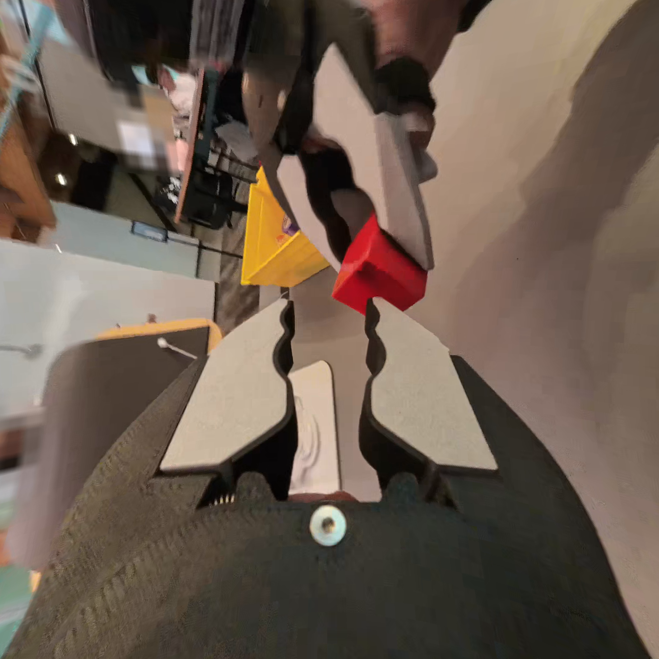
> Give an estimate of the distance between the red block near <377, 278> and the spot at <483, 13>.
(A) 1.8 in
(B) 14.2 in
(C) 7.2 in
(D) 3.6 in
B
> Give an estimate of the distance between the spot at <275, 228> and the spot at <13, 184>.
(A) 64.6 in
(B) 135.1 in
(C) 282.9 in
C
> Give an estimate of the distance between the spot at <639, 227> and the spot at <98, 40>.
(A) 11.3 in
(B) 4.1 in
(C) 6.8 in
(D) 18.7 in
A
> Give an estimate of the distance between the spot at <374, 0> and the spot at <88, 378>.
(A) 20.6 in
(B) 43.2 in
A
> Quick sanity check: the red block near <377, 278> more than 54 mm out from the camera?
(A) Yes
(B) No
A
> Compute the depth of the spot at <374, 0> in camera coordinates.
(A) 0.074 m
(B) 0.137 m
B
